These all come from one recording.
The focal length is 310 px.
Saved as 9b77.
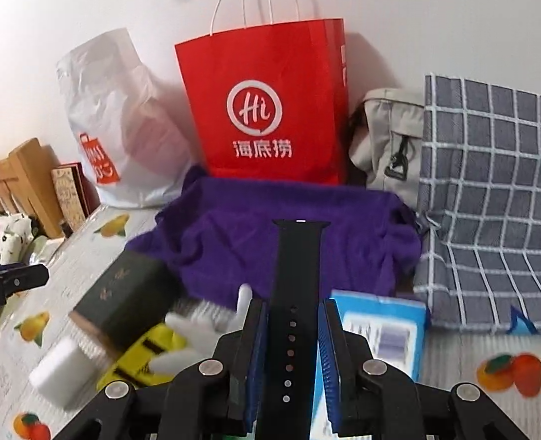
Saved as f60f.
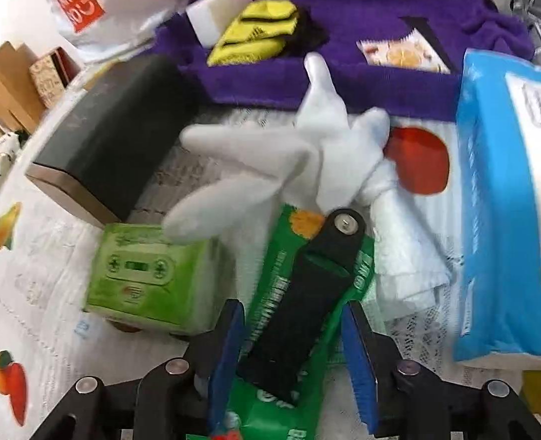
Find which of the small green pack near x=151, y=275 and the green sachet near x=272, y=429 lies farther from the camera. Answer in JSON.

{"result": "small green pack"}

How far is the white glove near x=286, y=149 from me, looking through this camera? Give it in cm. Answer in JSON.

{"result_cm": 15}

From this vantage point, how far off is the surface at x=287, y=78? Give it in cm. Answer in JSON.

{"result_cm": 19}

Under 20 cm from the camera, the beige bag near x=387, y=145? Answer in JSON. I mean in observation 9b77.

{"result": false}

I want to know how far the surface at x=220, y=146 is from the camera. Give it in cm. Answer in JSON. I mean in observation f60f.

{"result_cm": 16}

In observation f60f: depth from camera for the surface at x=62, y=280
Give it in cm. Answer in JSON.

{"result_cm": 19}

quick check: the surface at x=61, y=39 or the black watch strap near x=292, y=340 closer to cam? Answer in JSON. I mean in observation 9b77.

{"result": "black watch strap near x=292, y=340"}

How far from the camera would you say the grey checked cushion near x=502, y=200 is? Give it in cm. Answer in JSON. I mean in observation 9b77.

{"result_cm": 30}

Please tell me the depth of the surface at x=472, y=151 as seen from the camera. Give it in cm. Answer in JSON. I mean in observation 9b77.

{"result_cm": 29}

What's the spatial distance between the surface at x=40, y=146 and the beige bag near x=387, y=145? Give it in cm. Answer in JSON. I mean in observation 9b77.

{"result_cm": 108}

